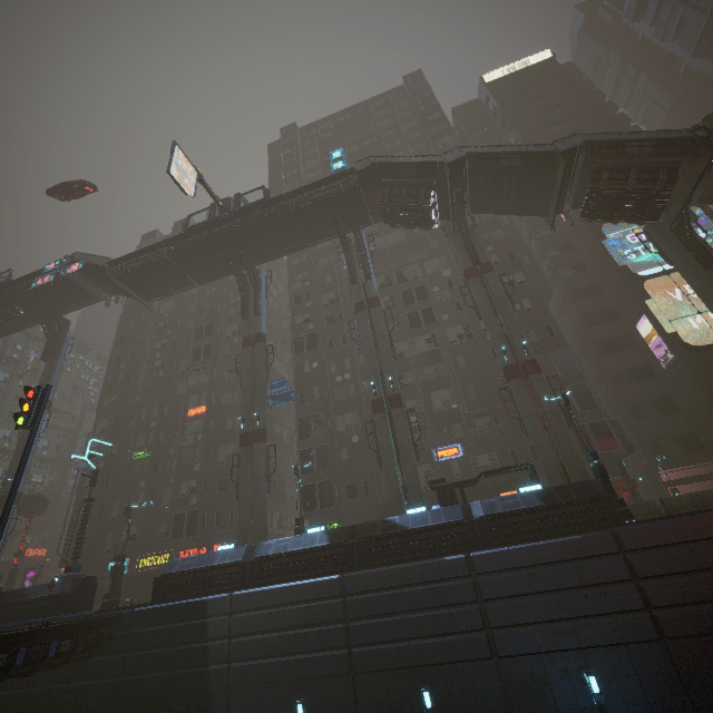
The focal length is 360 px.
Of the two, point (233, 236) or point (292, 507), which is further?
point (292, 507)

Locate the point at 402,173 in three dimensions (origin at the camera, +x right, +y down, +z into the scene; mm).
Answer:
(3516, -13936, 27109)

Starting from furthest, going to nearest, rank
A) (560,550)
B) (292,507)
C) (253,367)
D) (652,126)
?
(652,126) > (292,507) > (253,367) > (560,550)

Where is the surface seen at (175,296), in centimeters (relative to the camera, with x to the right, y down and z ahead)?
(-2374, -782, 4675)

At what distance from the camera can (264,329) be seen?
3209cm

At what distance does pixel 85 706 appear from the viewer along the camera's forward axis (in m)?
17.8

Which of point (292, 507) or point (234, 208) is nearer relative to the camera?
point (234, 208)

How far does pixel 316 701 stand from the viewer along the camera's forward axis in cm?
1519

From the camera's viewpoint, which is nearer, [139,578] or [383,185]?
[383,185]

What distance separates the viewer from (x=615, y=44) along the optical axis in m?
64.4

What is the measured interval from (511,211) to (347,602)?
91.5 ft

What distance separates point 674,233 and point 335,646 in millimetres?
32234

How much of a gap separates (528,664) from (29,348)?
8441cm

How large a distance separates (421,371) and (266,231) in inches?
745

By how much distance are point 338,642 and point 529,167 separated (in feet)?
95.9

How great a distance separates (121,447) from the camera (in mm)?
39531

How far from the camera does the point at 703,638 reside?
12766mm

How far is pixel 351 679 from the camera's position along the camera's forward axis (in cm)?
1519

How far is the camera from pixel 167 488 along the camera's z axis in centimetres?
3541

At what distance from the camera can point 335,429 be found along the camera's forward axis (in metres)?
32.8

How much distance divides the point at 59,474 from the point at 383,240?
228ft

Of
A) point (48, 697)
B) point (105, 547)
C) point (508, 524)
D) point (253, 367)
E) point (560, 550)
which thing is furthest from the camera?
point (105, 547)

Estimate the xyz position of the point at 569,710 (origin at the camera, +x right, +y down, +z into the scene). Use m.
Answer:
(7.73, 12.82, 12.92)
